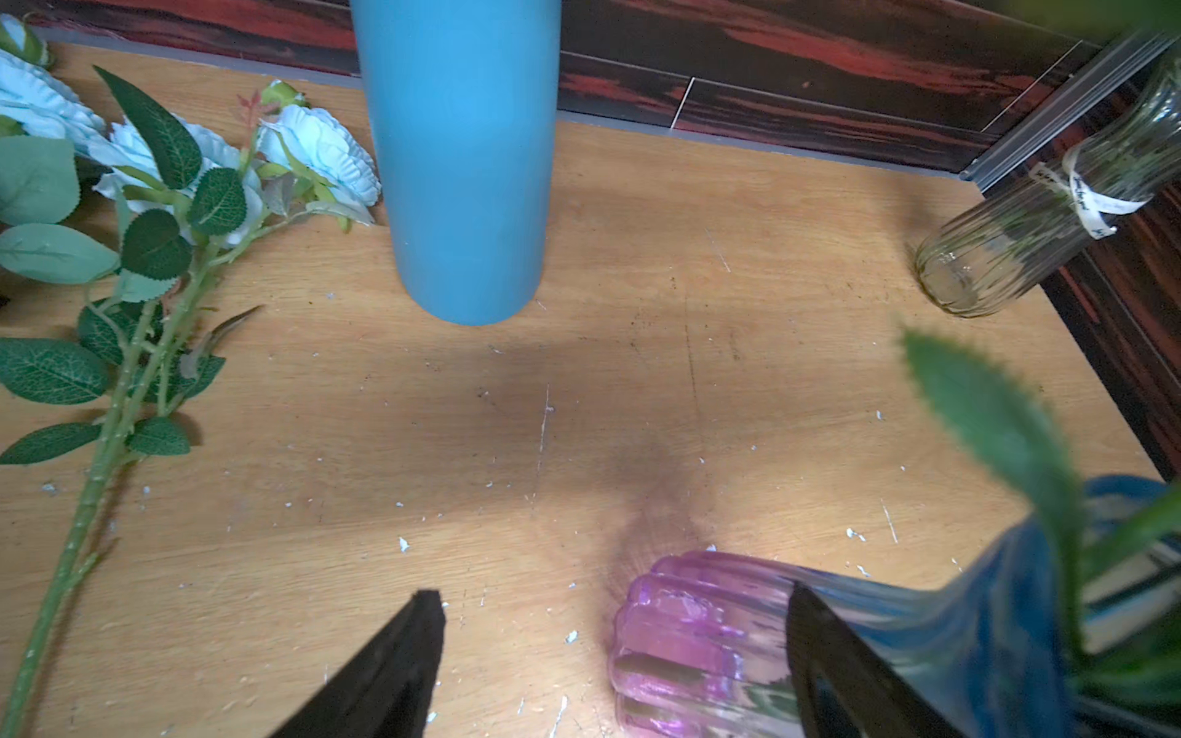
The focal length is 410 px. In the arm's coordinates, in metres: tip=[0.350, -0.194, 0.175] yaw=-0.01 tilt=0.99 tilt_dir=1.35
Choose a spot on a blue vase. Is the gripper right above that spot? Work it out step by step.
Blue vase: pixel (457, 59)
Spot straight below the gripper: (520, 607)
Error right in the image ≈ -0.059 m
Error up in the image ≈ 0.167 m
Image right, in the arm's axes = (cos(yaw), sin(yaw)) = (cos(-0.01), sin(-0.01)) = (1.000, -0.010)
Image up, in the arm's axes = (-sin(yaw), cos(yaw)) = (0.010, 1.000)
Move = error right × image right + error up × image up = -0.059 × (1.000, -0.010) + 0.167 × (0.010, 1.000) = (-0.057, 0.168) m
Goal = tip + move = (0.350, -0.194) + (-0.057, 0.168) = (0.293, -0.026) m
Length of the move = √((-0.057)² + 0.168²) = 0.177 m
Lined up (within 0.02 m)? 0.177 ≥ 0.02, so no
